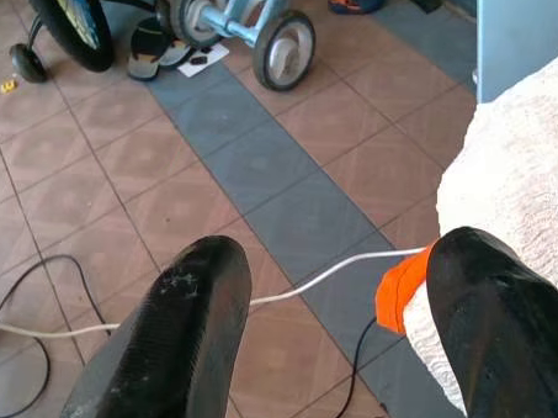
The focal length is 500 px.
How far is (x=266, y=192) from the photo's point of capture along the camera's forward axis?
1.020 meters

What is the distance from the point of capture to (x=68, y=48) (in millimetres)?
1134

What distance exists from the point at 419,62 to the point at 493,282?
1146 mm

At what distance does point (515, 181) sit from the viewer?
21.2 centimetres

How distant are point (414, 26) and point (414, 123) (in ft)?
0.997

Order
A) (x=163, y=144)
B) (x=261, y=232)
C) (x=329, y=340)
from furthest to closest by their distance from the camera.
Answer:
(x=163, y=144) > (x=261, y=232) > (x=329, y=340)

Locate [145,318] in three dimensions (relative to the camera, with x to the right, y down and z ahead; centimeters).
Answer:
(-1.8, 1.5, 6.7)

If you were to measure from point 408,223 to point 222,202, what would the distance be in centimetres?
37.4

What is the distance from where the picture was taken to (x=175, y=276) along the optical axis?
7.5 centimetres

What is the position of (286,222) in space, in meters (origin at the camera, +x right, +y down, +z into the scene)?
(0.015, 0.027, 0.974)

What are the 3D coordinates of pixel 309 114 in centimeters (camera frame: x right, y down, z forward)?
(6.9, -20.8, 110.8)

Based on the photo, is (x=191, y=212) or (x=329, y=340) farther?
(x=191, y=212)

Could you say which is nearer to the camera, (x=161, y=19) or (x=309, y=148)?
(x=309, y=148)

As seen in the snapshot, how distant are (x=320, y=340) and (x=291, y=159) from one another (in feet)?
1.288

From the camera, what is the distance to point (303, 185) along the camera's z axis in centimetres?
101.1

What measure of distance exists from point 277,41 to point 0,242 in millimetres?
725

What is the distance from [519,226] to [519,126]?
0.058 metres

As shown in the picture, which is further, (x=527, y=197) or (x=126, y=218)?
(x=126, y=218)

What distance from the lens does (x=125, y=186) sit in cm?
110.5

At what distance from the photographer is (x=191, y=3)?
1.215m

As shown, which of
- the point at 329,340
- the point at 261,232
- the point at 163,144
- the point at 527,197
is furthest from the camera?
the point at 163,144

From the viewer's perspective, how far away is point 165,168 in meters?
1.109

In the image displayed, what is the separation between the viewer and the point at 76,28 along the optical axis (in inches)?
48.95
